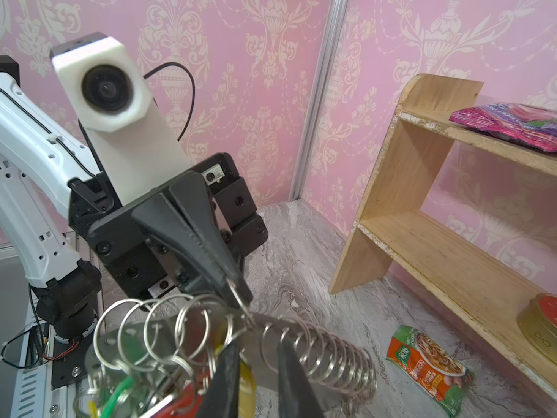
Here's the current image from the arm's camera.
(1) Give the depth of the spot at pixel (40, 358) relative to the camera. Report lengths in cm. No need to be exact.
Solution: 41 centimetres from the camera.
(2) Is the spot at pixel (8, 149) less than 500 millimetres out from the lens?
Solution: yes
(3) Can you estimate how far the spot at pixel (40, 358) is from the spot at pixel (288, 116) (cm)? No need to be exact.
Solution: It's about 86 centimetres.
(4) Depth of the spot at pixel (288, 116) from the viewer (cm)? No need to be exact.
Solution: Its depth is about 90 centimetres.
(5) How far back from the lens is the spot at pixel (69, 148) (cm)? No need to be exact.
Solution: The camera is 27 centimetres from the spot at pixel (69, 148).
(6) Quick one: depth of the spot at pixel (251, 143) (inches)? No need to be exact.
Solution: 34 inches from the camera.
